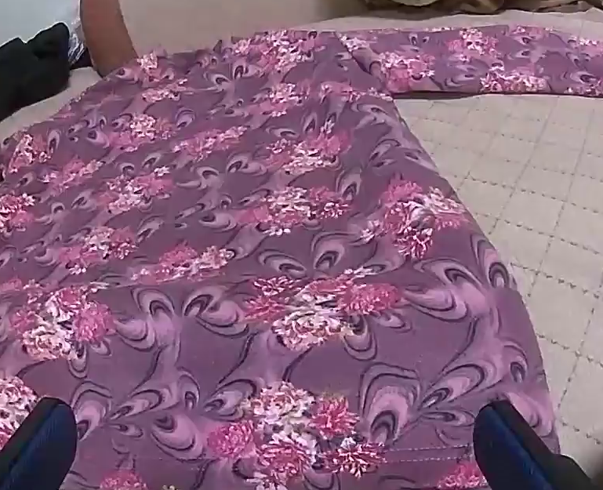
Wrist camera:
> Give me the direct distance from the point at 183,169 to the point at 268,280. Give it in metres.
About 0.173 m
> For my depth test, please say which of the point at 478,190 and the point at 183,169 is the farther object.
The point at 183,169
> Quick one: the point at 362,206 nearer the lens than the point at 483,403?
No
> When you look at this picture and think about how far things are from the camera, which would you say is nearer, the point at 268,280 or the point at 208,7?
The point at 268,280
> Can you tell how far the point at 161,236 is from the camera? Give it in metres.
About 0.316 m
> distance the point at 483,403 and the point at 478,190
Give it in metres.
About 0.156 m
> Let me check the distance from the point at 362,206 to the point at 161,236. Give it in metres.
About 0.134 m
